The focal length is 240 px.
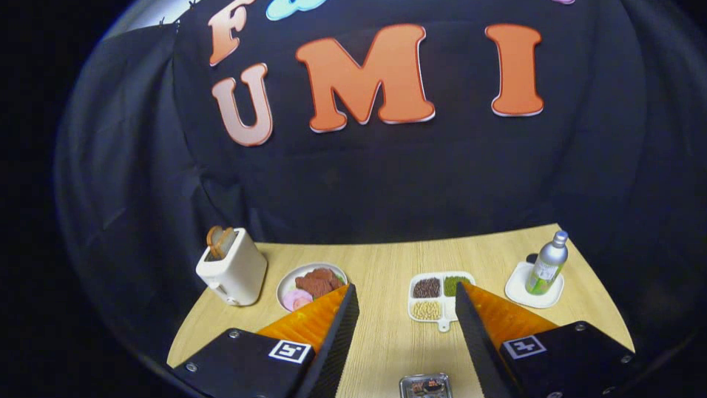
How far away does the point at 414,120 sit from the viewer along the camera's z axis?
1.837ft

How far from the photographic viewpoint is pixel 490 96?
1.491ft

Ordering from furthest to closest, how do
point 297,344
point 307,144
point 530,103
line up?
1. point 307,144
2. point 530,103
3. point 297,344

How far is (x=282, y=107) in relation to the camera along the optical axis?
26.15 inches

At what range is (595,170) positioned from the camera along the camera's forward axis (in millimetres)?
433

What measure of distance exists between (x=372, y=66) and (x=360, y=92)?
83 millimetres

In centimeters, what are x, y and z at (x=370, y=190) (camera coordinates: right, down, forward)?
(4.9, -2.9, 73.0)

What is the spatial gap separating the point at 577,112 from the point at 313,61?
2.360 feet

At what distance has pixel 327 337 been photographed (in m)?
0.089

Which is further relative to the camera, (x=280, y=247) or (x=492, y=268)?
(x=280, y=247)

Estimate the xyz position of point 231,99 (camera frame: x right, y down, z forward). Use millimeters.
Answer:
(-451, -382, 711)

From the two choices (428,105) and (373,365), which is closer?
(373,365)

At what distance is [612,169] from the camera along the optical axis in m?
0.402

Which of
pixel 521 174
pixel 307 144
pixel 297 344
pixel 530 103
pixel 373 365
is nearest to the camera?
pixel 297 344

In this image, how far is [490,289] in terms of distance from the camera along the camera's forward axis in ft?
1.399

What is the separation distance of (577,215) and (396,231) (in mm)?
632

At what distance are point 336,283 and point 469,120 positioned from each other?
0.563 metres

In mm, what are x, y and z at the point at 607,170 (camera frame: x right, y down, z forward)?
(737, -89, 412)

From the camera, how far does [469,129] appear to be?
522mm

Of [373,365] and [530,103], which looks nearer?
[373,365]

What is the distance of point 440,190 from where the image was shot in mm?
651

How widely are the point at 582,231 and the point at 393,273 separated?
0.699 m

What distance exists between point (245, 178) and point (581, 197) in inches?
47.73
